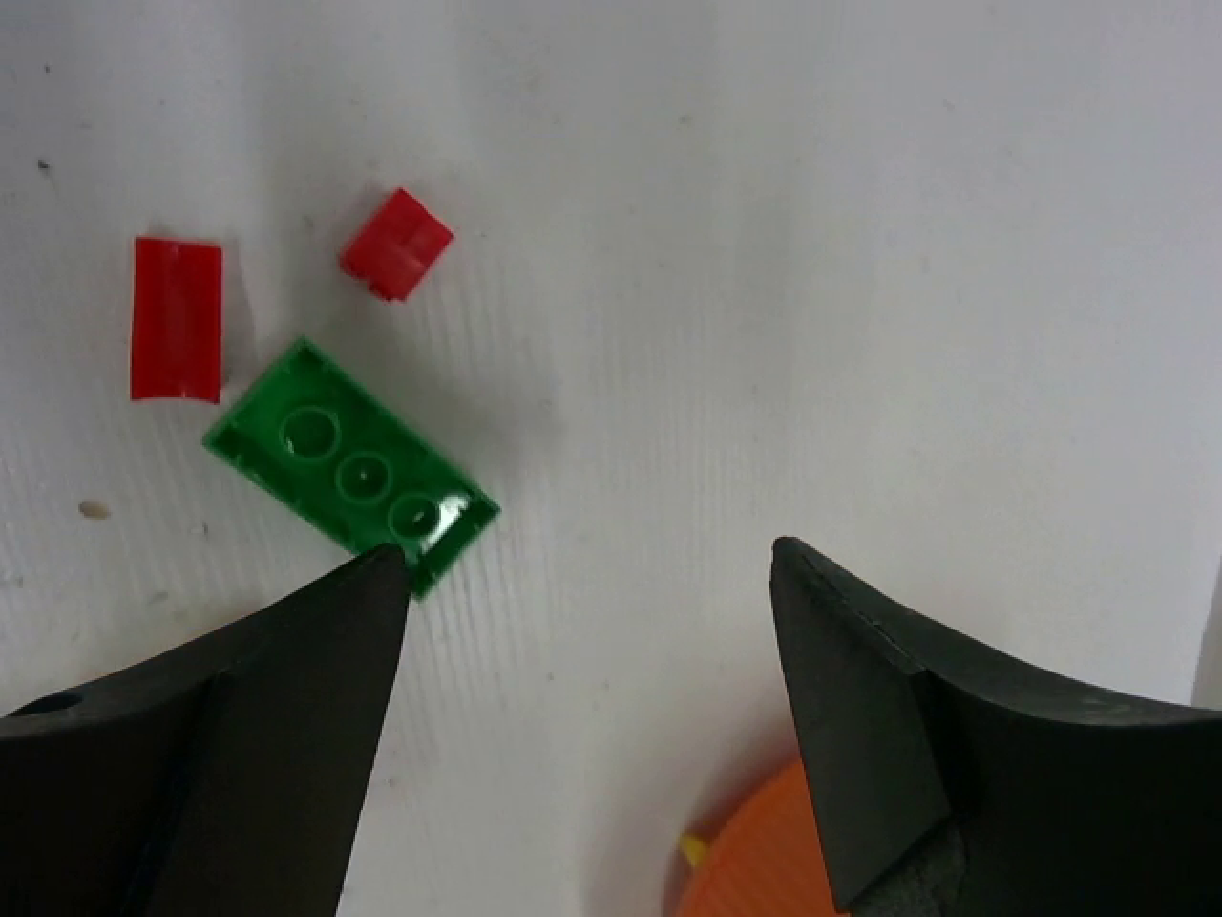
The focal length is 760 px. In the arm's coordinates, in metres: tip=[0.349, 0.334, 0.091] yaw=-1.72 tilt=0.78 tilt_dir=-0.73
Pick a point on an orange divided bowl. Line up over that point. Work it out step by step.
Orange divided bowl: pixel (760, 870)
Spot straight below the gripper: (497, 497)
Offset right in the picture ≈ 0.071 m
Offset up in the picture ≈ -0.127 m
Picture right, in the arm's axes = (cos(yaw), sin(yaw)) = (cos(-1.72), sin(-1.72)) = (-0.149, -0.989)
Picture up, in the arm's axes = (-sin(yaw), cos(yaw)) = (0.989, -0.149)
Move = offset right × picture right + offset up × picture up = 0.071 × (-0.149, -0.989) + (-0.127) × (0.989, -0.149) = (-0.136, -0.051) m
Goal = tip + move = (0.349, 0.334) + (-0.136, -0.051) = (0.213, 0.283) m
Distance to move = √((-0.136)² + (-0.051)²) = 0.145 m
Lined up already (within 0.02 m)? 0.145 ≥ 0.02, so no
